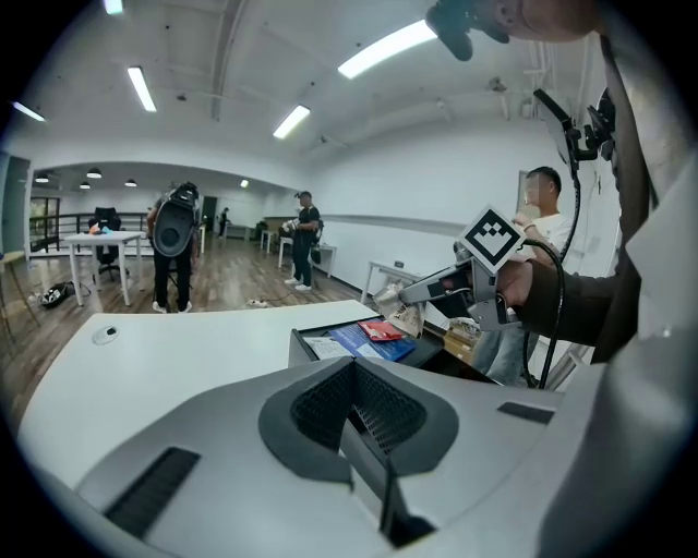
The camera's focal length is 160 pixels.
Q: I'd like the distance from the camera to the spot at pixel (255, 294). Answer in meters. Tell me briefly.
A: The spot at pixel (255, 294) sits about 2.14 m away.
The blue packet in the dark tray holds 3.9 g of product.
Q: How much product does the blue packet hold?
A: The blue packet holds 3.9 g of product.
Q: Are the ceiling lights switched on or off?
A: Switched on
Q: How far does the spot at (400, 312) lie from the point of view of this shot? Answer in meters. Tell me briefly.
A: 0.26 m, roughly.
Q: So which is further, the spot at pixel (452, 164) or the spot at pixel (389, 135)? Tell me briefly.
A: That would be the spot at pixel (389, 135).
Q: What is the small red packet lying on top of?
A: A blue packet
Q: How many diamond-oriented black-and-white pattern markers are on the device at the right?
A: There is one such marker.
